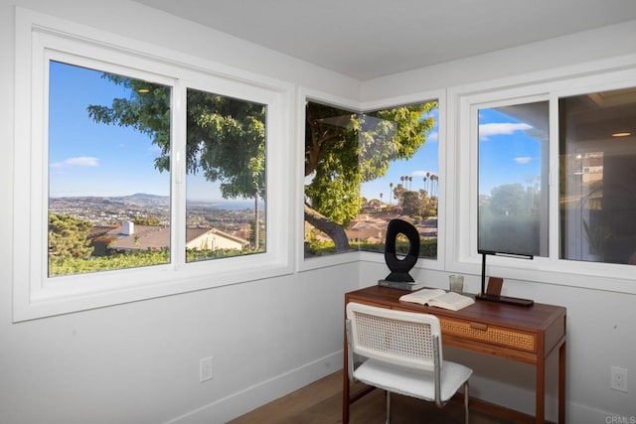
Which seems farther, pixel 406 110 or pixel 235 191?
pixel 406 110

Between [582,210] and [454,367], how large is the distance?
134 cm

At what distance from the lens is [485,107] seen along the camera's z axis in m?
3.21

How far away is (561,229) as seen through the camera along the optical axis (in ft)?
9.40

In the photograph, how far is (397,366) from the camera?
2.46 metres

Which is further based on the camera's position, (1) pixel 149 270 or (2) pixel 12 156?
(1) pixel 149 270

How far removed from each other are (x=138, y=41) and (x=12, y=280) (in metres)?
1.34

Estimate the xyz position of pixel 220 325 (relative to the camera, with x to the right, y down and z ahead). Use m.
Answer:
(-0.62, 0.72, 2.80)

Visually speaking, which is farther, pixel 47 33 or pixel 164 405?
pixel 164 405

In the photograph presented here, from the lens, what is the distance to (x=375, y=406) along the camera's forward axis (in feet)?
9.98

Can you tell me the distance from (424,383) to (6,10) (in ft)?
8.56

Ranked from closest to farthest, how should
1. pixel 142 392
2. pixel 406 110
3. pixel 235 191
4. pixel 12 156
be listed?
pixel 12 156 → pixel 142 392 → pixel 235 191 → pixel 406 110

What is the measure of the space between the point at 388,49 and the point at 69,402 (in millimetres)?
2805

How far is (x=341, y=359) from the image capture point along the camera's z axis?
3715 mm

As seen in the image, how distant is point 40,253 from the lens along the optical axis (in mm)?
2070

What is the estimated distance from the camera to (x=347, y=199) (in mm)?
3854

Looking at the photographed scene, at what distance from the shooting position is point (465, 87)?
10.4ft

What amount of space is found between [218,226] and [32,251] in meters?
1.12

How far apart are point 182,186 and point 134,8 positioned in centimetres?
99

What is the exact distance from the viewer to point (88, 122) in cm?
231

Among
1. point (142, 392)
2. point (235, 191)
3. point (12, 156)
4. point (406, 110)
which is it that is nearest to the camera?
point (12, 156)

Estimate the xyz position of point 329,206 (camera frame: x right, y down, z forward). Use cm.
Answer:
(10, -5, 372)

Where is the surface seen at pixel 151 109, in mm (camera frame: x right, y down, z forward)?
(-967, -595, 2553)
